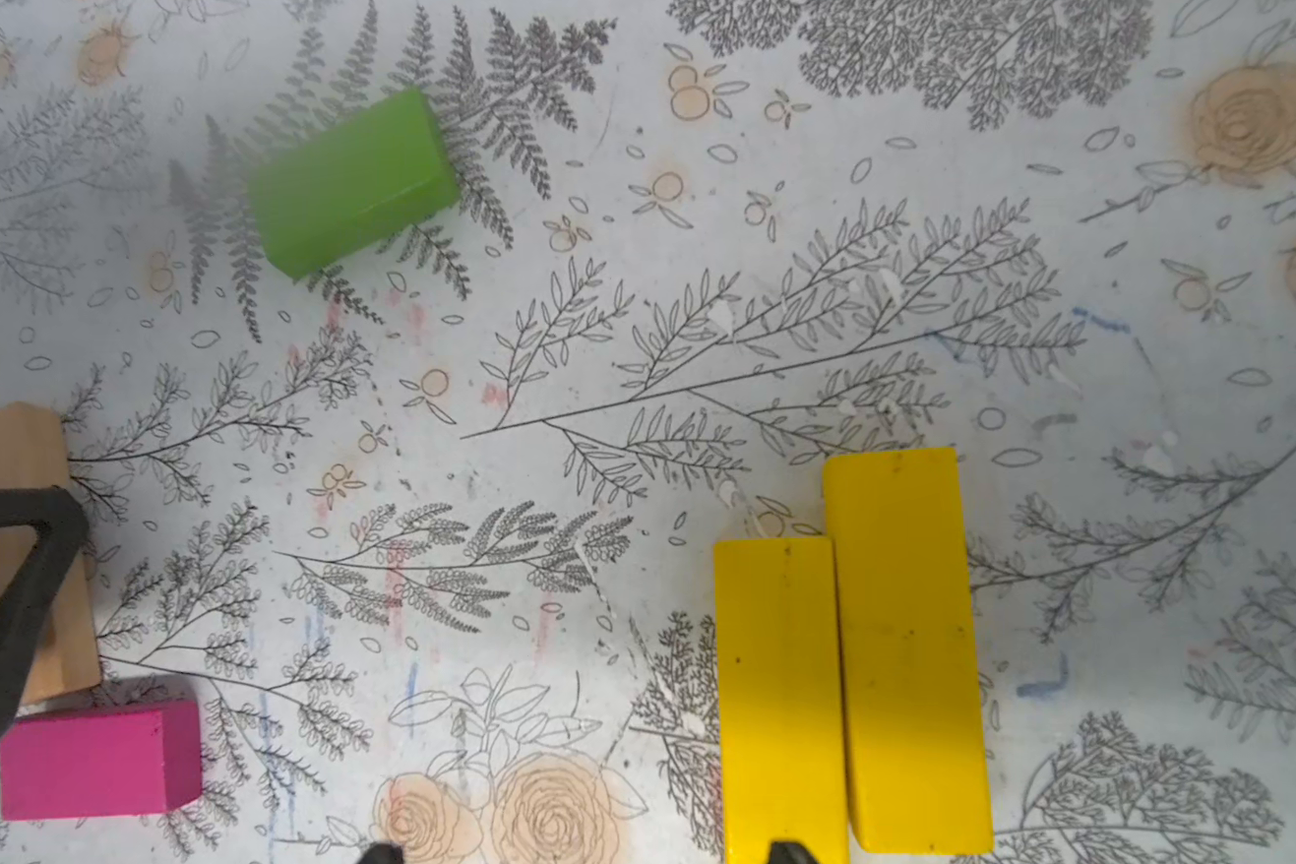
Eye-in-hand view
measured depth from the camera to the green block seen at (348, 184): 20 centimeters
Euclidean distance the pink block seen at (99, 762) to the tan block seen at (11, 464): 10 centimeters
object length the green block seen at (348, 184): 6 centimeters
